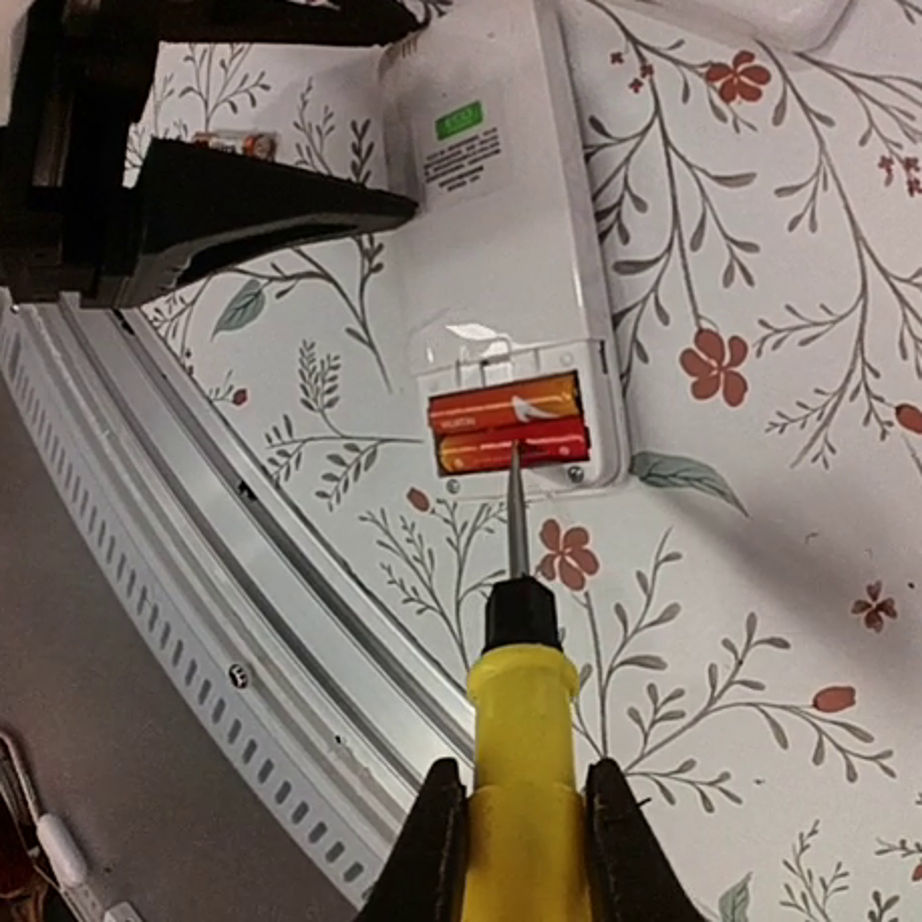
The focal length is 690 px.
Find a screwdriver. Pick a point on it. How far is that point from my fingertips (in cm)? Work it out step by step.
Where the fingertips would meet: at (527, 787), depth: about 9.3 cm
Screwdriver: at (526, 862), depth: about 6.9 cm
Ahead = object depth - fingertip depth = 6.9 - 9.3 = -2.4 cm
Right of the fingertips: about 0.0 cm
Down from the fingertips: about -0.3 cm
Straight-line distance = sqrt(ahead^2 + right^2 + down^2) = sqrt((-2.4)^2 + 0.0^2 + (-0.3)^2) = 2.4 cm
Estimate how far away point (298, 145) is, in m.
0.219
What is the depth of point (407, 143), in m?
0.177
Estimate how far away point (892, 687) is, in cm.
14.2
